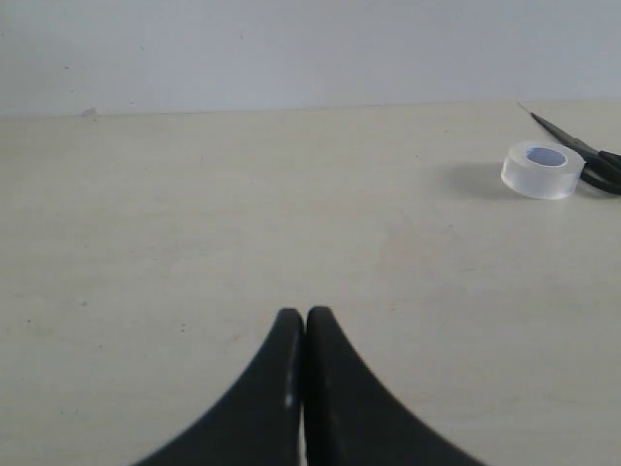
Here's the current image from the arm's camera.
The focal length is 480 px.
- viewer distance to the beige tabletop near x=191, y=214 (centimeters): 45.8
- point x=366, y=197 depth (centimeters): 47.7
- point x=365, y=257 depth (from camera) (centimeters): 40.3
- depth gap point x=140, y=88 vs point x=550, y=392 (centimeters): 32.0
